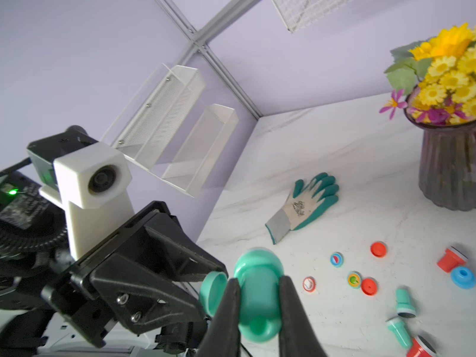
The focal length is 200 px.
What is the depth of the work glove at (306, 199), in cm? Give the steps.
Physical size ≈ 22.4 cm
Opposite edges: (265, 226), (334, 182)
Size in pixels = sqrt((334 - 265)^2 + (226 - 182)^2) = 82 px
Depth = focal length * physical size / size in pixels = 200 * 22.4 / 82 = 54.6 cm
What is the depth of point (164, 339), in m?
0.433
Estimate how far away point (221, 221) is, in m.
0.754
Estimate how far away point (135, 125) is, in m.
0.642
